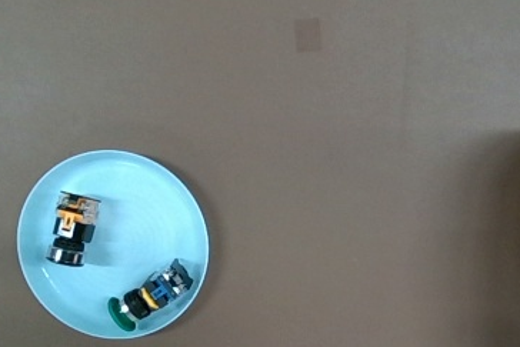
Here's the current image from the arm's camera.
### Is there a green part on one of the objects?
Yes, one has a green cap.

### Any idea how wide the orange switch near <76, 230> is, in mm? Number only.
33

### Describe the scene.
A light blue round plate sits on a plain brown surface at the lower left. Two small push-button-like components lie on it, one with orange parts and one with a green cap. The rest of the surface is mostly empty, with a dark shadow at the right edge.

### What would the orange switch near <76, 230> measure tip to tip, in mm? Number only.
66

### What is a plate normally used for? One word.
Serving

